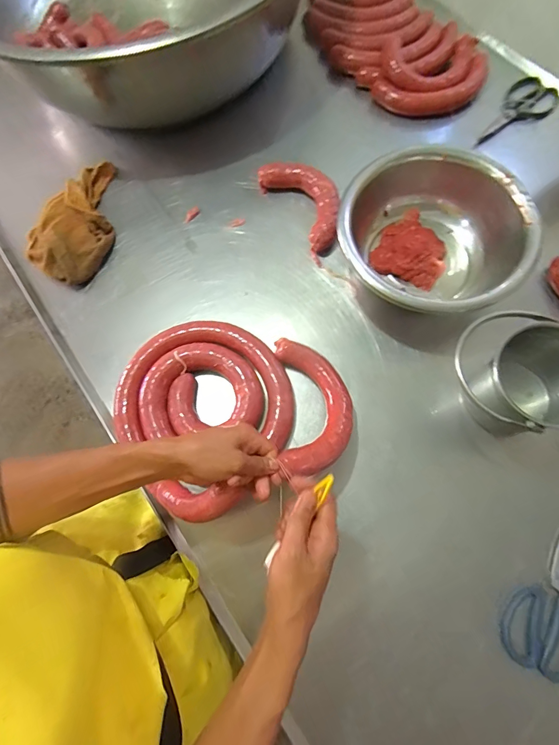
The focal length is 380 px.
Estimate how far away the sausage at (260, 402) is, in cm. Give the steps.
Opposite edges: (112, 417), (354, 417)
Physical span ~ 34.7 cm
Span in the image = 354 - 112 = 242 px
Distance from the camera = focal length * physical span / span in the image = 380 * 34.7 / 242 = 54.5 cm
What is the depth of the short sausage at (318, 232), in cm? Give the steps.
Opposite edges: (262, 165), (327, 252)
Physical span ~ 19.9 cm
Span in the image = sqrt((327 - 262)**2 + (252 - 165)**2) = 109 px
Distance from the camera = focal length * physical span / span in the image = 380 * 19.9 / 109 = 69.4 cm
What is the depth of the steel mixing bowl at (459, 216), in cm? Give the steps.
Opposite edges: (336, 229), (541, 229)
Physical span ~ 33.5 cm
Span in the image = 541 - 336 = 205 px
Distance from the camera = focal length * physical span / span in the image = 380 * 33.5 / 205 = 62.1 cm
